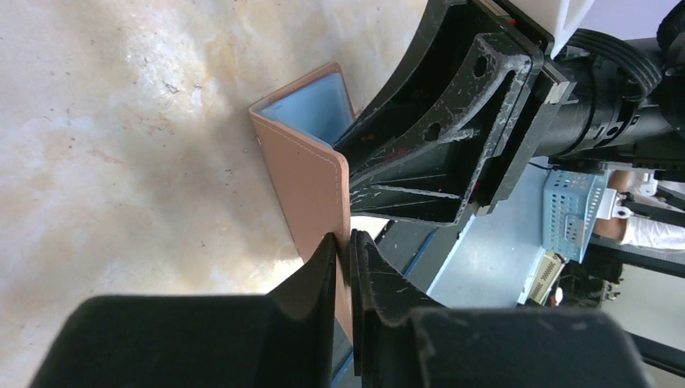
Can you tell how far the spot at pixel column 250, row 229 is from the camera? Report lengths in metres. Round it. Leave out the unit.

0.20

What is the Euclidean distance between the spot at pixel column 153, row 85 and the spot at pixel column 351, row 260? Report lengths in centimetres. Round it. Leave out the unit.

11

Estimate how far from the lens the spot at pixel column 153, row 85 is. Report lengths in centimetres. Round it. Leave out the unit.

14

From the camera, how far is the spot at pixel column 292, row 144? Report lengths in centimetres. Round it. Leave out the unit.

15

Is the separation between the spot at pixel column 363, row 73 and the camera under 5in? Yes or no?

No

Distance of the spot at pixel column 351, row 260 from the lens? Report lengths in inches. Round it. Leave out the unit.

5

